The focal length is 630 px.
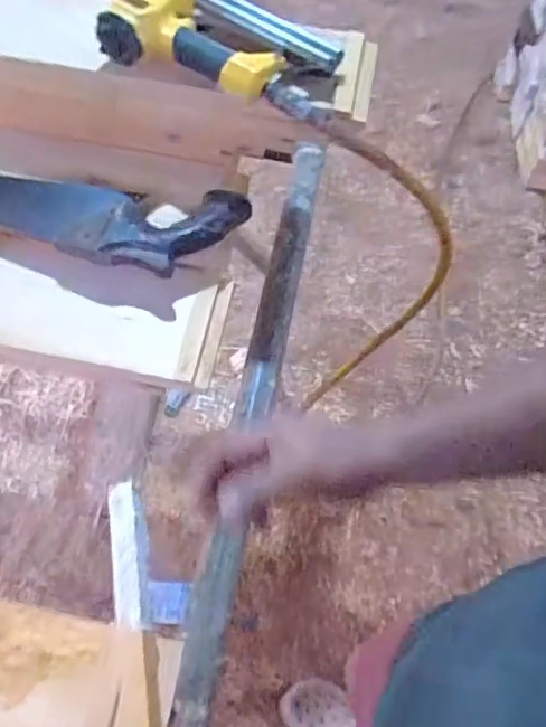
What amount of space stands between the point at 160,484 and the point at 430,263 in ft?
3.492

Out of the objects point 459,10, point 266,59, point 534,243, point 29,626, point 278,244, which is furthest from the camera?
point 459,10

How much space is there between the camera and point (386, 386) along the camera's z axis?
1.673 metres

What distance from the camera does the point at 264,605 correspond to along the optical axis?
4.358 ft

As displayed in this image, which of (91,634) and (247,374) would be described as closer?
(91,634)

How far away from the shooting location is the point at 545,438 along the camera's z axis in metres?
0.475

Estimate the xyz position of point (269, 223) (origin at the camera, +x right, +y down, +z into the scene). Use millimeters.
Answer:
(-17, -410, 1825)

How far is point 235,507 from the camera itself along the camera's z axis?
453 millimetres

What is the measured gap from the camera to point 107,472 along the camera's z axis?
4.835ft

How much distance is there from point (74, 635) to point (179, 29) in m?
0.611

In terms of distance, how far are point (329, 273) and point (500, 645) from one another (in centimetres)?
154.0

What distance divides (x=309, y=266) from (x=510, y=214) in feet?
2.198

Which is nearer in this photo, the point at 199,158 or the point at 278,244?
the point at 199,158

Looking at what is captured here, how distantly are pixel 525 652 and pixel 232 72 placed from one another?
578mm

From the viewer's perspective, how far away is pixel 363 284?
6.006 ft

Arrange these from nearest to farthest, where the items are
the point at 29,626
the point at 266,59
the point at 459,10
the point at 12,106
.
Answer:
the point at 29,626
the point at 266,59
the point at 12,106
the point at 459,10

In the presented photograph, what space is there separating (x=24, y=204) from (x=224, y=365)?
97.1 centimetres

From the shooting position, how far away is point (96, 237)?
27.05 inches

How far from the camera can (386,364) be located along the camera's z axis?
1.712 meters

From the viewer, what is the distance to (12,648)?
19.68 inches

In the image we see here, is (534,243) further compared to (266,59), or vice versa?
(534,243)

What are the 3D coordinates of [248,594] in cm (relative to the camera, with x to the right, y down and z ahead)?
(-5.6, 49.3, 135.6)

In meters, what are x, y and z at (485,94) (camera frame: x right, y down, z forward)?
(0.715, -0.923, 2.207)
